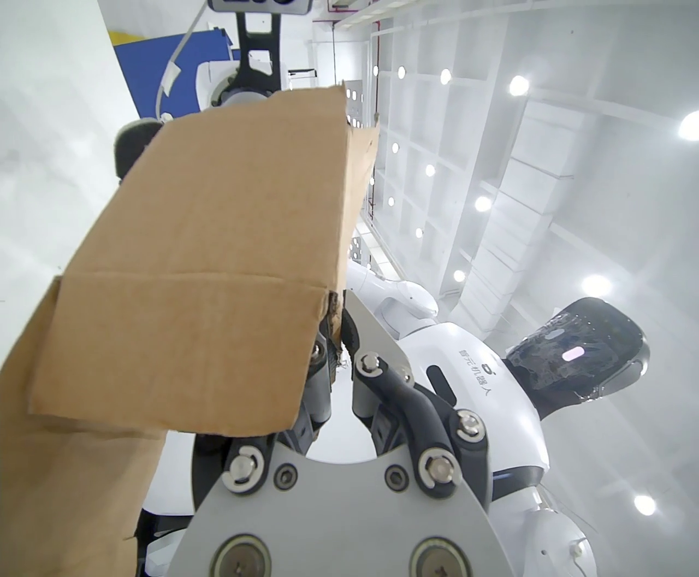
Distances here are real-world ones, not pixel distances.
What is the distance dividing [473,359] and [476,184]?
4947mm

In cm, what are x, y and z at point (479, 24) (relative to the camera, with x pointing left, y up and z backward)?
(-214.5, 419.5, -367.2)

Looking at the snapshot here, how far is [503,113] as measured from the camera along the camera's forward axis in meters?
3.834

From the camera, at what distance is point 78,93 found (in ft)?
1.078

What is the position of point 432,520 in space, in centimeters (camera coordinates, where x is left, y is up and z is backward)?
(-2.0, -4.7, -5.3)

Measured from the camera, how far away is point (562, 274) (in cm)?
358.9

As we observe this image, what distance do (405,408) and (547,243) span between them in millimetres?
4829

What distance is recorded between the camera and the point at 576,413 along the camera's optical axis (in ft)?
10.858

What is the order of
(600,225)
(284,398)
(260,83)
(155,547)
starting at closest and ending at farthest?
(284,398), (260,83), (155,547), (600,225)

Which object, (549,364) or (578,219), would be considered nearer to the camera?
(549,364)

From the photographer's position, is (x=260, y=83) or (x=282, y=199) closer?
(x=282, y=199)

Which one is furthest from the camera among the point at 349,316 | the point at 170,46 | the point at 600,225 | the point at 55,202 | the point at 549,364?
the point at 600,225

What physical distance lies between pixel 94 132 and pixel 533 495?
2.758ft

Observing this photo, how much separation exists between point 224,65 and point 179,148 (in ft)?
0.854

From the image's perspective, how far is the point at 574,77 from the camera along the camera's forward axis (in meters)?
3.010

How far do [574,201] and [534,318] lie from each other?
1.732 meters

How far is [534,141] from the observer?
3600 mm

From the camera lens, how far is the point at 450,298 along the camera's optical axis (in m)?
5.483

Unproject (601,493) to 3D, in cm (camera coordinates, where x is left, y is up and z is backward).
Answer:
(-343.6, -260.3, -302.2)

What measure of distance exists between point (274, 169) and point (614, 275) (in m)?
4.513

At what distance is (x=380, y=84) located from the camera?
20.256ft

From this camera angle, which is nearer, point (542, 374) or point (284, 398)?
point (284, 398)

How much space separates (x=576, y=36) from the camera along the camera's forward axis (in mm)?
2839
